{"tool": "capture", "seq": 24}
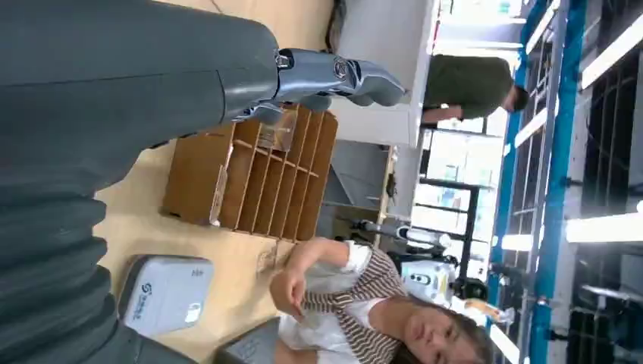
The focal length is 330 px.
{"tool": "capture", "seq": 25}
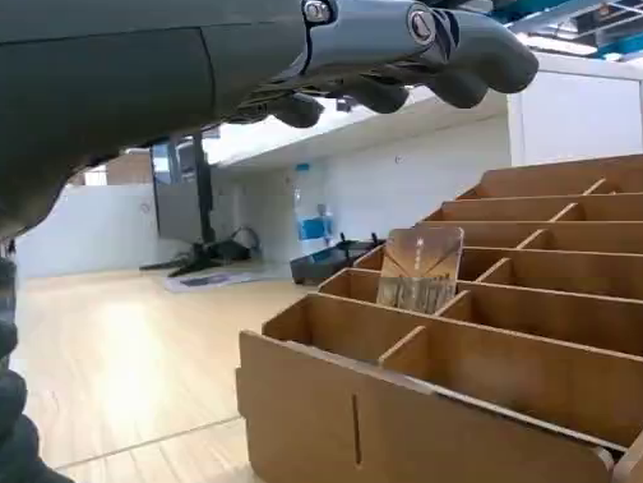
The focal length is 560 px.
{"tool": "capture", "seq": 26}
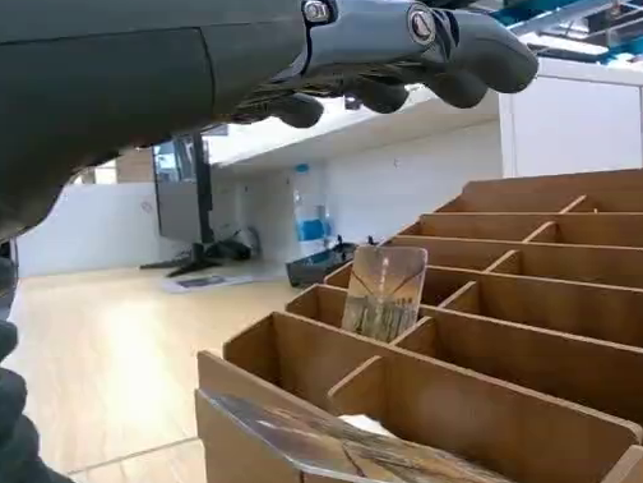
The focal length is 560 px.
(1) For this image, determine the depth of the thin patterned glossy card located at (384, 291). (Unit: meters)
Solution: 0.231
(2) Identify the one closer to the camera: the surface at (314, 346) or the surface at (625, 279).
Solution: surface at (625, 279)
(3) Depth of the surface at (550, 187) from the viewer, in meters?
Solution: 0.267
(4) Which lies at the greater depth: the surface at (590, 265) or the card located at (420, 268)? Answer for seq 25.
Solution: card located at (420, 268)
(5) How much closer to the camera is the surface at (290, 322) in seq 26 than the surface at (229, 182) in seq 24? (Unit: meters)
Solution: 0.130
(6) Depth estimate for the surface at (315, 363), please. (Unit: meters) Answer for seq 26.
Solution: 0.237
